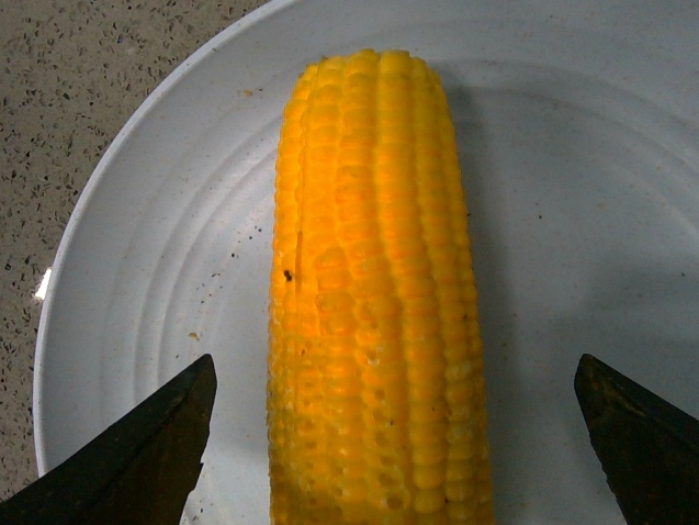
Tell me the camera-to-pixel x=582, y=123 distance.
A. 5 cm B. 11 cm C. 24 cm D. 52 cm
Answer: B.
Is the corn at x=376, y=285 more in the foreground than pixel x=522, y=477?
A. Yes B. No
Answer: A.
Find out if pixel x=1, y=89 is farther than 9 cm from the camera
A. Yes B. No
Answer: A.
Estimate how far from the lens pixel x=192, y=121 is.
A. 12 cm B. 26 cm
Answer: A.
